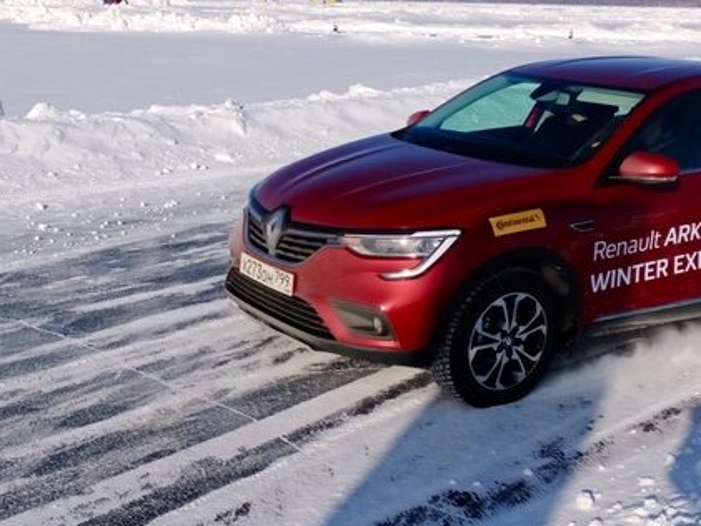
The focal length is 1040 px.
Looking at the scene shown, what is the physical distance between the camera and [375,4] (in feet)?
234

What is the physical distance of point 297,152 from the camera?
511 inches

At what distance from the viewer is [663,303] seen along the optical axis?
5.87m

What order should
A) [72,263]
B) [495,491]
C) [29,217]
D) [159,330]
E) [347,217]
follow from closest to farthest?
[495,491] < [347,217] < [159,330] < [72,263] < [29,217]

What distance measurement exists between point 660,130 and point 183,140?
7644 millimetres

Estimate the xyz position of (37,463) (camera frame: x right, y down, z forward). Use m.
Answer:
(-1.34, 0.86, 4.37)

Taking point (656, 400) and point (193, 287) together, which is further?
point (193, 287)

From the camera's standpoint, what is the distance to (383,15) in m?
52.1

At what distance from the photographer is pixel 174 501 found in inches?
163

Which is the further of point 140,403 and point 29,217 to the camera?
point 29,217

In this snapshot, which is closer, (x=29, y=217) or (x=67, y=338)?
(x=67, y=338)

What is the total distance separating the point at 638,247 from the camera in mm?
5644

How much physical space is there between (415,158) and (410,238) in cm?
90

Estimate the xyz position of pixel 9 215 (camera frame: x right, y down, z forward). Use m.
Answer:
(-2.94, -0.41, 8.77)

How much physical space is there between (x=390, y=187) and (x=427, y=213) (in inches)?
13.9

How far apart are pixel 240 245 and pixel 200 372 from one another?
753mm

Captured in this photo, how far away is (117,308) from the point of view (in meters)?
6.48

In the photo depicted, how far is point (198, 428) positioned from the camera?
15.8ft

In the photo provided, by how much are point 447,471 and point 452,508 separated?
0.33 meters

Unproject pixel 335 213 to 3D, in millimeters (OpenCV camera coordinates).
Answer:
(-78, -245, 5225)

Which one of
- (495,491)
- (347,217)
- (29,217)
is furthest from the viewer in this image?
(29,217)

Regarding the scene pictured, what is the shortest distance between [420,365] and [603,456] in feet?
3.07

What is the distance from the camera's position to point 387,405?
525 centimetres
